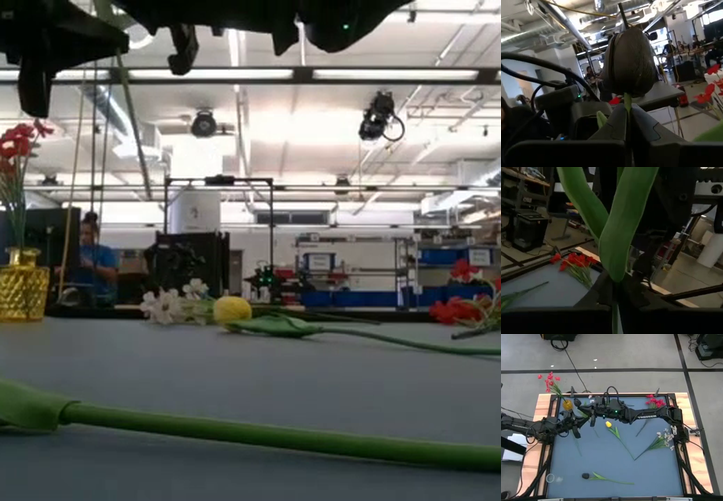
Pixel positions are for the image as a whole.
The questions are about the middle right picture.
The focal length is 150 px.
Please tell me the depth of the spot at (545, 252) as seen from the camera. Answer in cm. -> 250.8
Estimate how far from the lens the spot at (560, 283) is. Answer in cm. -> 53.3
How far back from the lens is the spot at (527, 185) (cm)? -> 335.8
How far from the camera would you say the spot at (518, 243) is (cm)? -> 223.7
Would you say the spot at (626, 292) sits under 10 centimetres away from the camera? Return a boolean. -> true
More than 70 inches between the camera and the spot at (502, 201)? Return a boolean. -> true
